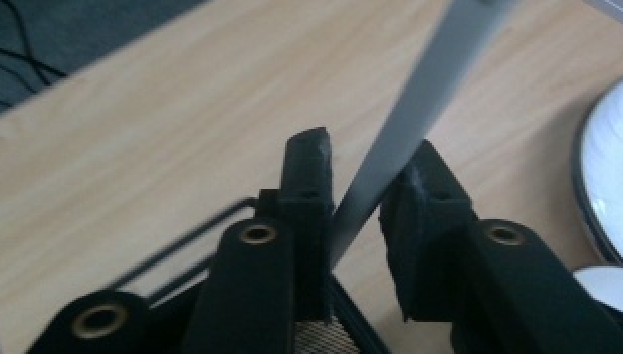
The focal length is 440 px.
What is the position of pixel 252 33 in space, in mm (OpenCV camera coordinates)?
(-50, -120, 360)

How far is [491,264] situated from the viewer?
6.5 centimetres

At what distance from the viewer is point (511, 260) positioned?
0.217ft

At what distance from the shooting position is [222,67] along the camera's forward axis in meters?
0.347

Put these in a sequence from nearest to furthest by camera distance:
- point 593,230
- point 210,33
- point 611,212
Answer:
point 593,230 → point 611,212 → point 210,33

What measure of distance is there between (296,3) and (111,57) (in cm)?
16.3

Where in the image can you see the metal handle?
(453,63)

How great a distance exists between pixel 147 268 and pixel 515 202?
23.4 centimetres

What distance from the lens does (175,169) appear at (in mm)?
308

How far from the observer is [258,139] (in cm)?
31.3

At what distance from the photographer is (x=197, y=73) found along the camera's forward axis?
0.346 metres

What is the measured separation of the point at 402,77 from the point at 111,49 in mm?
1128

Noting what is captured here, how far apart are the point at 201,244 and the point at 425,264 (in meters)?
0.223

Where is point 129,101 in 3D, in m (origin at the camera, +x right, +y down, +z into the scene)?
(-0.142, -0.059, 0.340)

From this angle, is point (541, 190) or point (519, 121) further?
point (519, 121)

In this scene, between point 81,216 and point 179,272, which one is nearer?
point 179,272

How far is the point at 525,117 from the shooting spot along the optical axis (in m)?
0.298

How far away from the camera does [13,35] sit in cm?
128.8
